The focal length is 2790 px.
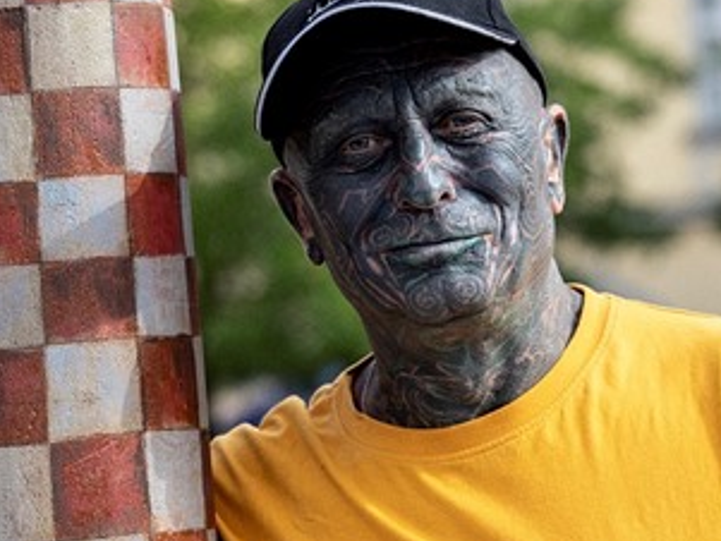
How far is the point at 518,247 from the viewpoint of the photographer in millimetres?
2646

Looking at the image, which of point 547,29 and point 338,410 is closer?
point 338,410

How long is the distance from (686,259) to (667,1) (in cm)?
311

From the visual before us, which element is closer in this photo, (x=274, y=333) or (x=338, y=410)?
(x=338, y=410)

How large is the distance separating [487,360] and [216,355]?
19109 millimetres

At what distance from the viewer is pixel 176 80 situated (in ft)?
8.89

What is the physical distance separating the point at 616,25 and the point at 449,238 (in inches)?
861

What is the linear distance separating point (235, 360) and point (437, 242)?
19.2 meters

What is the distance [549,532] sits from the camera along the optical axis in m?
2.58

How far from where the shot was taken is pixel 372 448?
2.71 m

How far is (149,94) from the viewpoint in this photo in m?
2.66

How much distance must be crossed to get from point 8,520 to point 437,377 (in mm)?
432

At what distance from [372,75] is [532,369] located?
1.06 ft

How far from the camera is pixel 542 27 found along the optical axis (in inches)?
928

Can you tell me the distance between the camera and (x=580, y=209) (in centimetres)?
2563

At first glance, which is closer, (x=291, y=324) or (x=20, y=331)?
(x=20, y=331)

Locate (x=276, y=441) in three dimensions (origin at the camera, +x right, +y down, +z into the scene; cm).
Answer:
(-8, 17, 280)

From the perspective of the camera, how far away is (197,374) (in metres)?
2.72

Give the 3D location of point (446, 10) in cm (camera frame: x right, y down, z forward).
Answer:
(8, -24, 258)

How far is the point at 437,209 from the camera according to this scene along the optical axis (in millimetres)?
2590

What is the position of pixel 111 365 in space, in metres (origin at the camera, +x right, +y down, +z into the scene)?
(-0.23, 0.09, 2.60)
